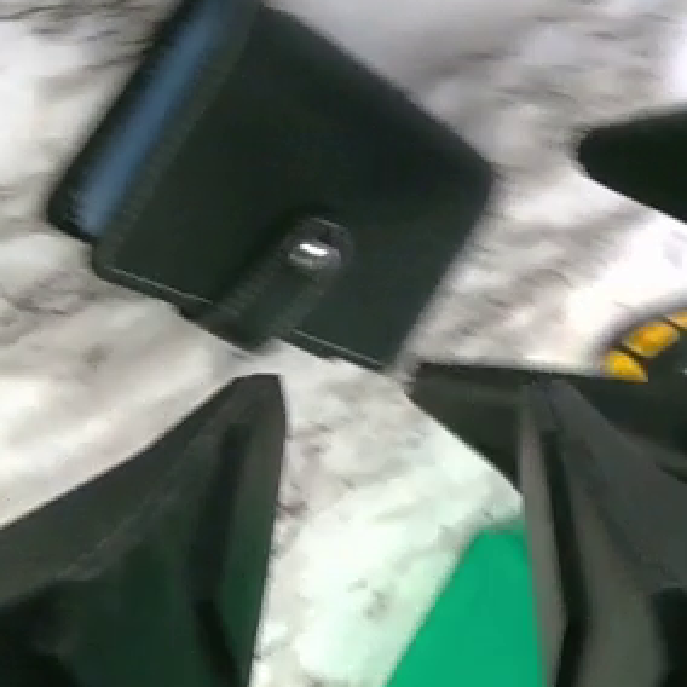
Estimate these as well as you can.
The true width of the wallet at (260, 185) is 76 millimetres.
